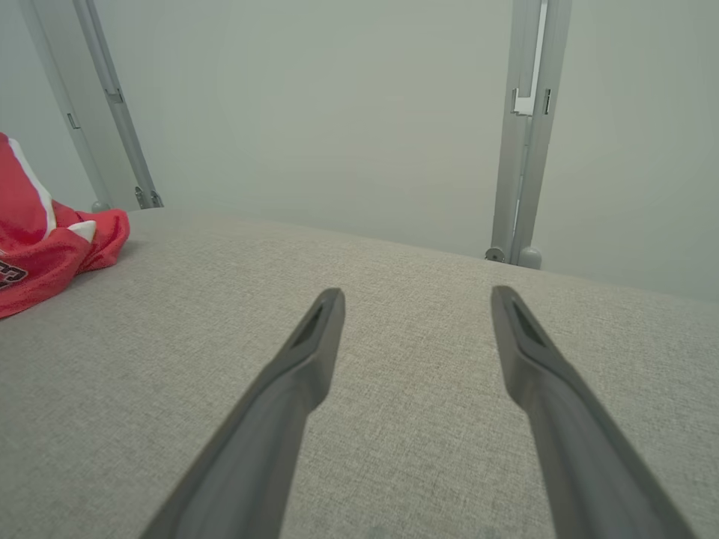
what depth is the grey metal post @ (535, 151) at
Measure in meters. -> 0.518 meters or so.
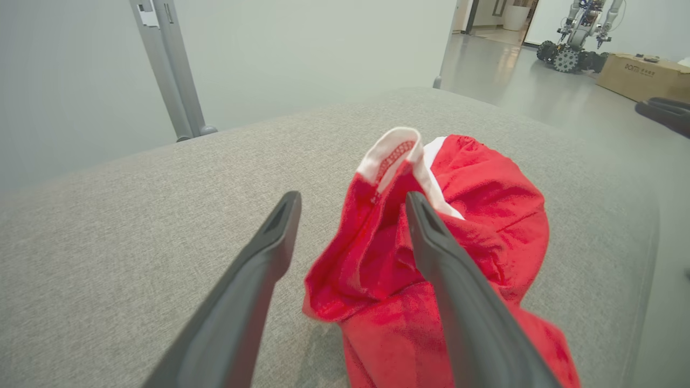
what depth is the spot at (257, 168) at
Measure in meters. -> 0.271 meters or so.
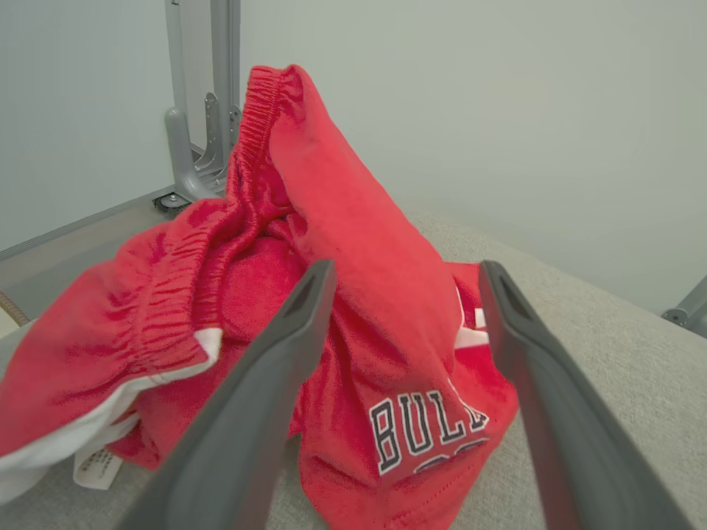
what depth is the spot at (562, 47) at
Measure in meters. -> 0.428 meters or so.
